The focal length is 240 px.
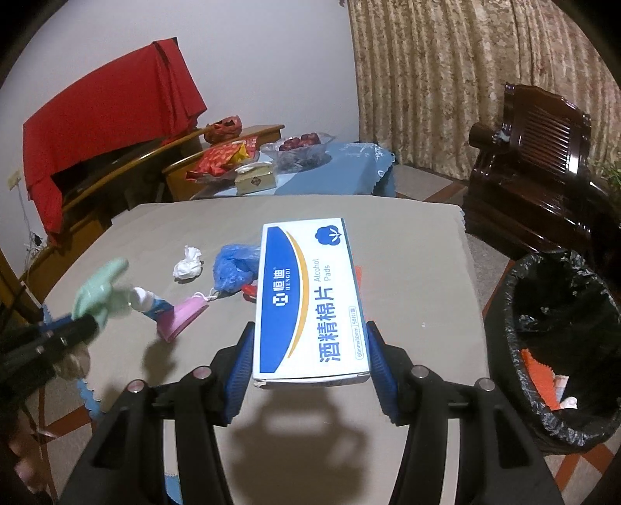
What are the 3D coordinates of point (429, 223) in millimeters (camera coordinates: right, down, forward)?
(235, -83, 429)

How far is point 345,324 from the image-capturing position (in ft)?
0.359

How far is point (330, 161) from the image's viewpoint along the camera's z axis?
0.802 meters

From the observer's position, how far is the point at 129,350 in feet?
0.948

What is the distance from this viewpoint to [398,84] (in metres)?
1.637

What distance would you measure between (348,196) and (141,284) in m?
0.513

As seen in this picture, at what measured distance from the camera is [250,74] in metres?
1.399

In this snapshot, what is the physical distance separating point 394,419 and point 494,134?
1.321m

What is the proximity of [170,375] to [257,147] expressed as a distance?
0.799m

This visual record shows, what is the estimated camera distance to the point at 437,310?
27.8 centimetres

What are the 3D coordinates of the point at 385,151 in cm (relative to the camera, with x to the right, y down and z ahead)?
(33.3, -50.4, 94.2)

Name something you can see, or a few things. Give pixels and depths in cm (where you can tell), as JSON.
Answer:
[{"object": "dark wooden chair", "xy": [536, 175]}, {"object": "black liner", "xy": [559, 338]}, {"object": "low blue-covered table", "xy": [338, 171], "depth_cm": 70.9}, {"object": "pink face mask", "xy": [183, 317], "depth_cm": 31.6}]

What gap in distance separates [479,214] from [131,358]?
147.7 cm

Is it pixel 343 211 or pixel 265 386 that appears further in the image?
pixel 343 211

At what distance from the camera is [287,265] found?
13.4 cm

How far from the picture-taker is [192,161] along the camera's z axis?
1149mm

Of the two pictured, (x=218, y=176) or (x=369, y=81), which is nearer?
(x=218, y=176)

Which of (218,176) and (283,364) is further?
(218,176)
